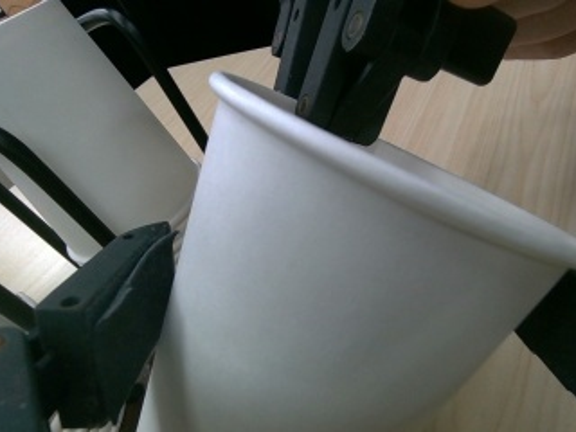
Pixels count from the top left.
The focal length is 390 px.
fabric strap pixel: No fabric strap in this image.
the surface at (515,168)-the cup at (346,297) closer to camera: cup at (346,297)
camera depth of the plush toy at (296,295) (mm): No plush toy visible.
